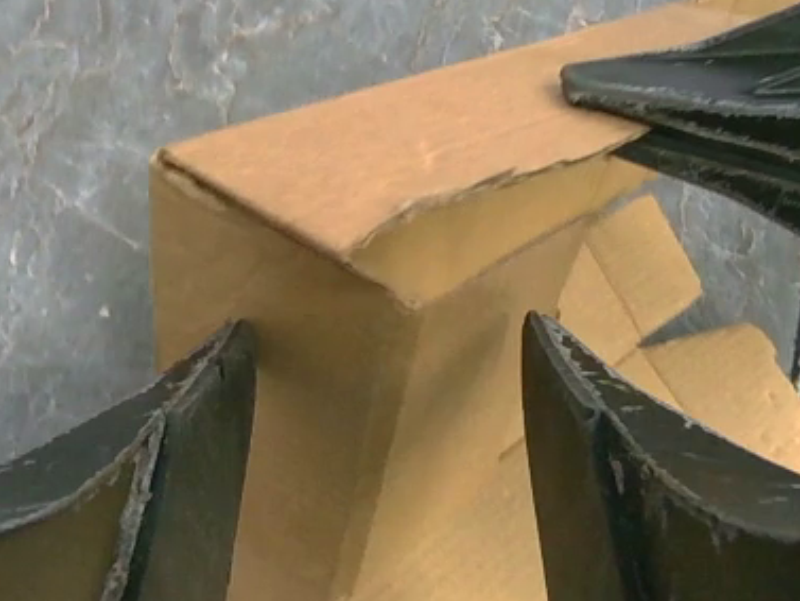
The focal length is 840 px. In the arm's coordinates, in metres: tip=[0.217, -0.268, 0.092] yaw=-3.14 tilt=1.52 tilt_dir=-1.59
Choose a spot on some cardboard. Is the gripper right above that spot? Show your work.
Cardboard: at (383, 226)
Where the gripper would land: (386, 342)
Error right in the picture ≈ -0.015 m
Error up in the picture ≈ -0.001 m
Picture right, in the arm's axes = (cos(yaw), sin(yaw)) = (cos(-3.14), sin(-3.14)) = (-1.000, -0.002)
Picture up, in the arm's axes = (-sin(yaw), cos(yaw)) = (0.002, -1.000)
Move = error right · picture right + error up · picture up = -0.015 · (-1.000, -0.002) + (-0.001) · (0.002, -1.000) = (0.015, 0.001) m
Goal = tip + move = (0.217, -0.268) + (0.015, 0.001) = (0.232, -0.267) m
Length of the move = √(0.015² + 0.001²) = 0.015 m
Lined up (within 0.02 m)? 0.015 < 0.02, so yes
